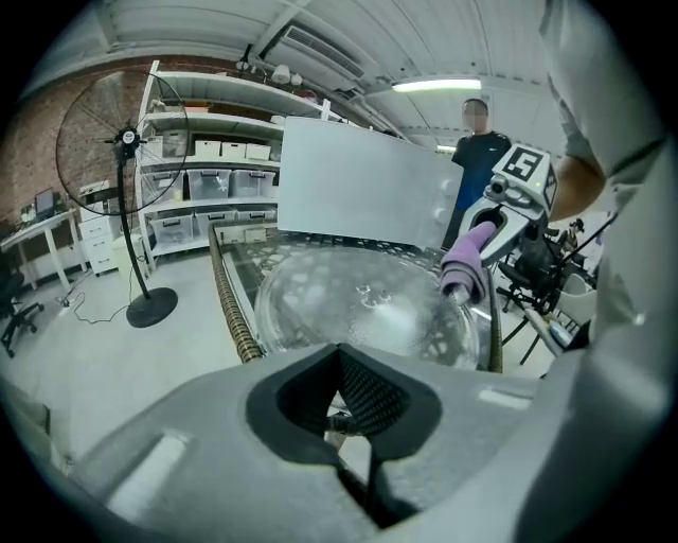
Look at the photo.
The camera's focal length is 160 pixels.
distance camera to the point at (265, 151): 1.351 metres.
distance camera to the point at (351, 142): 0.279 metres.
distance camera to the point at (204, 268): 1.324 metres.
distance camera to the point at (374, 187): 0.332 metres.
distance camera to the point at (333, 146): 0.280 metres.
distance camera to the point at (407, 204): 0.359 metres.
